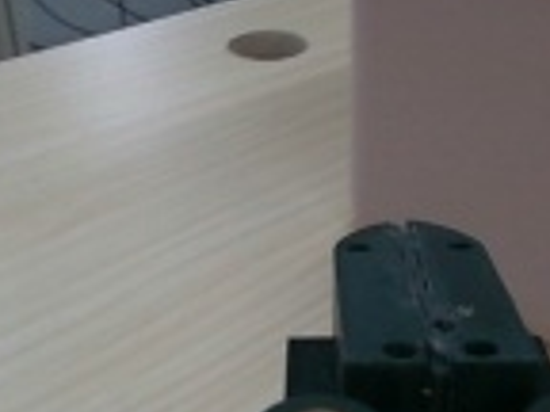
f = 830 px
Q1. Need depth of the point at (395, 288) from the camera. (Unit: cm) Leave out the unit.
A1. 9.4

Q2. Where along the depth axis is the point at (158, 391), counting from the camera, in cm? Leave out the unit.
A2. 26.9

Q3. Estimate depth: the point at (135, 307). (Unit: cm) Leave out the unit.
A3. 30.8

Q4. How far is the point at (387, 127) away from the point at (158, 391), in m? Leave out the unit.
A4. 0.123

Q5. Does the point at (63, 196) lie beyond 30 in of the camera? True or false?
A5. false

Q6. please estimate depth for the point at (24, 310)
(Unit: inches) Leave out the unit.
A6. 12.0

